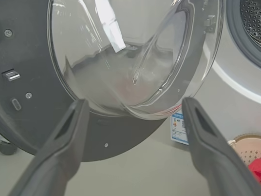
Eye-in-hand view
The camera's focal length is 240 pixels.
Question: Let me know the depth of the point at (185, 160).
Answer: 27.9 inches.

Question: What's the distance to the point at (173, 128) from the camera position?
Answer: 30.5 inches.

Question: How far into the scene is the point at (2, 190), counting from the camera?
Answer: 23.7 inches.

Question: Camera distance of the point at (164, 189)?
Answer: 25.0 inches.

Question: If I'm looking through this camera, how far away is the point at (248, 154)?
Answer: 24.5 inches.

